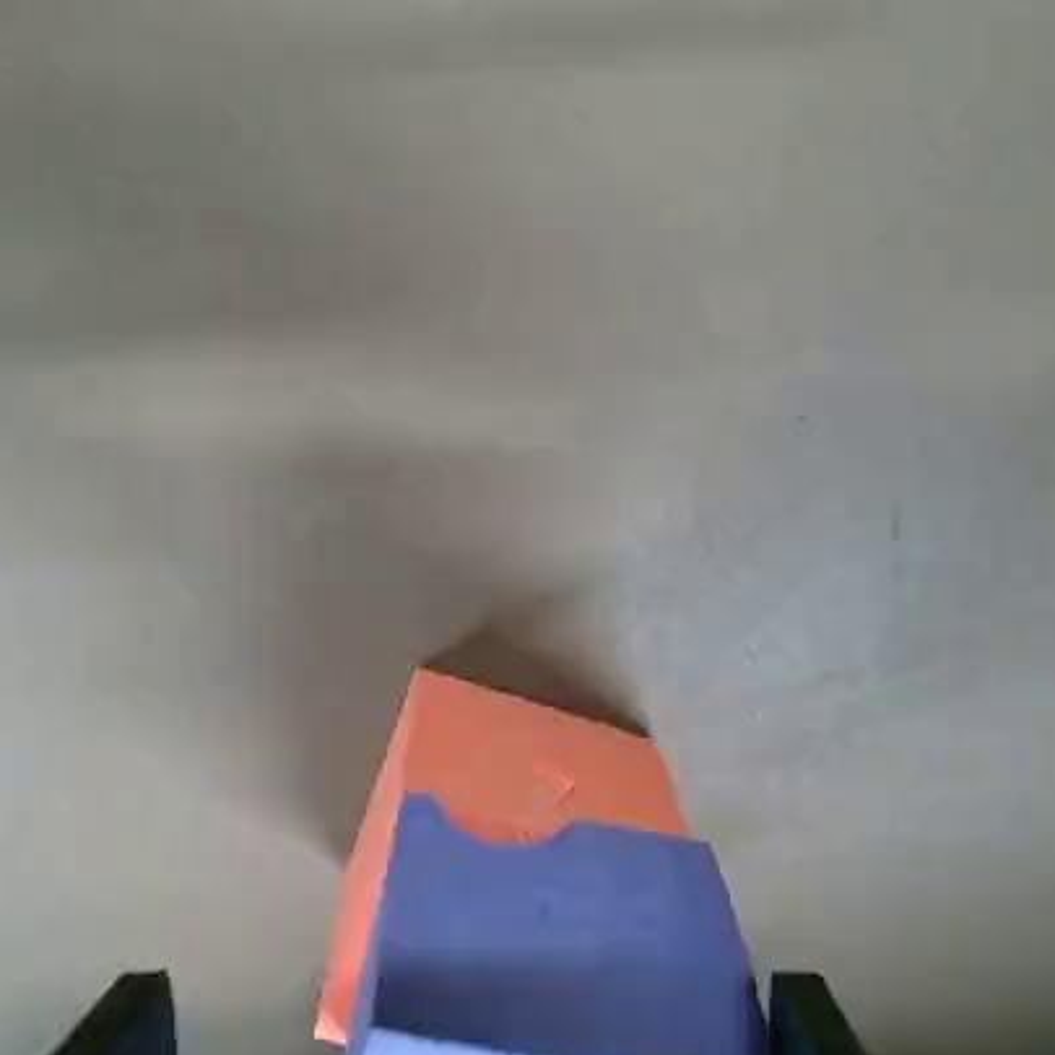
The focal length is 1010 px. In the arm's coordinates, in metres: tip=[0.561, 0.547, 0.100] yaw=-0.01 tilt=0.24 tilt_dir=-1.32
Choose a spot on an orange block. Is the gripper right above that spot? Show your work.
Orange block: pixel (518, 767)
Spot straight below the gripper: (481, 980)
Error right in the picture ≈ 0.008 m
Error up in the picture ≈ 0.009 m
Picture right, in the arm's axes = (cos(yaw), sin(yaw)) = (cos(-0.01), sin(-0.01)) = (1.000, -0.010)
Picture up, in the arm's axes = (-sin(yaw), cos(yaw)) = (0.010, 1.000)
Move = error right × picture right + error up × picture up = 0.008 × (1.000, -0.010) + 0.009 × (0.010, 1.000) = (0.008, 0.009) m
Target = tip + move = (0.561, 0.547) + (0.008, 0.009) = (0.569, 0.556) m
Length of the move = √(0.008² + 0.009²) = 0.012 m
Lined up (within 0.02 m)? 0.012 < 0.02, so yes
